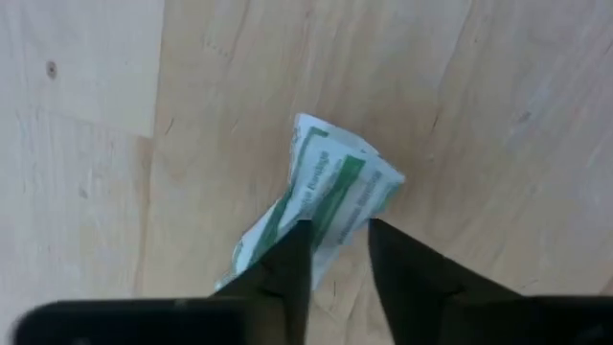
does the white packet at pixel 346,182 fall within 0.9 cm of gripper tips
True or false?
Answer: false
